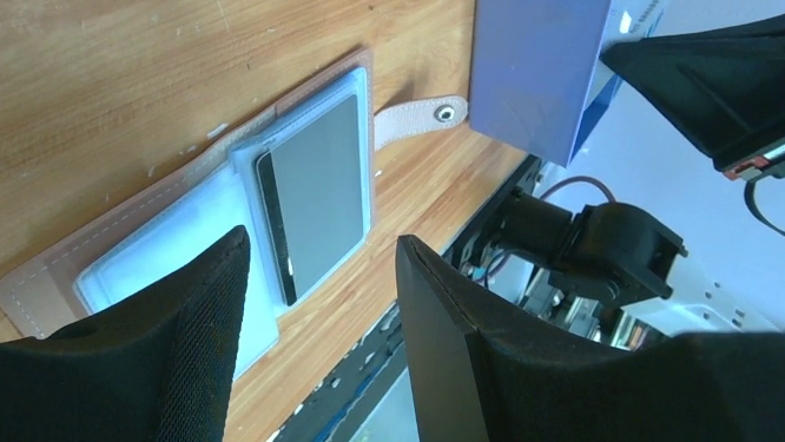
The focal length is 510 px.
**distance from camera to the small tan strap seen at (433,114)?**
0.261 meters.

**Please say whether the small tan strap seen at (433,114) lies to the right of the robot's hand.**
Yes.

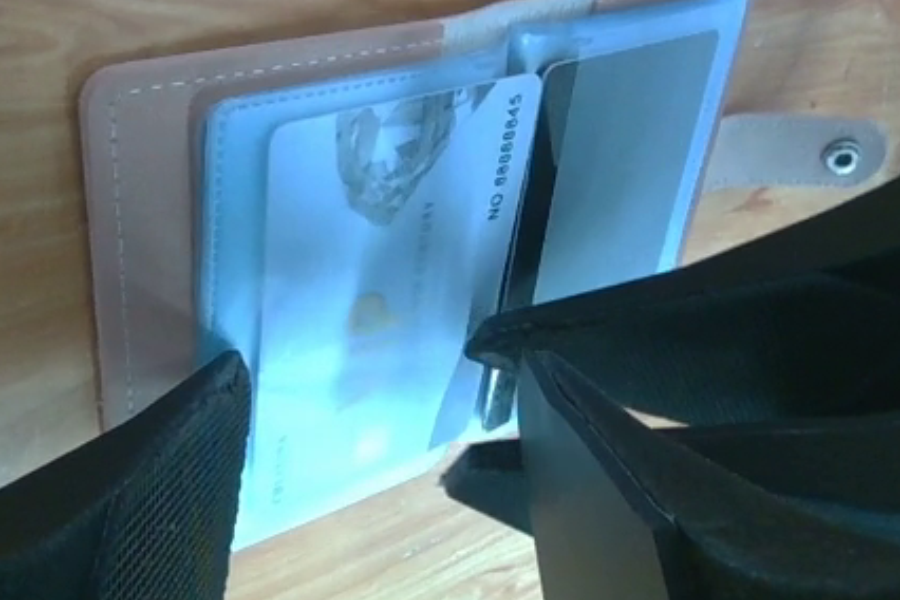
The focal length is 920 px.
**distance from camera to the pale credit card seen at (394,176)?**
0.154 meters.

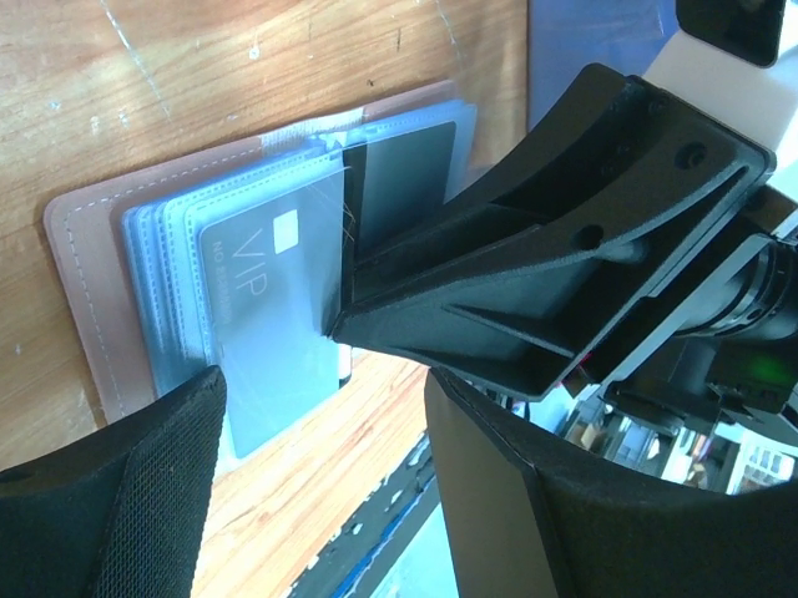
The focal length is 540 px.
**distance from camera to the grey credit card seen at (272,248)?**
0.145 meters.

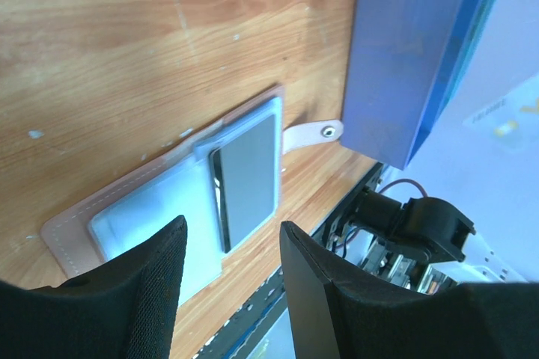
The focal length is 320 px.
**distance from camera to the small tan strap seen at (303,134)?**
0.251 meters.

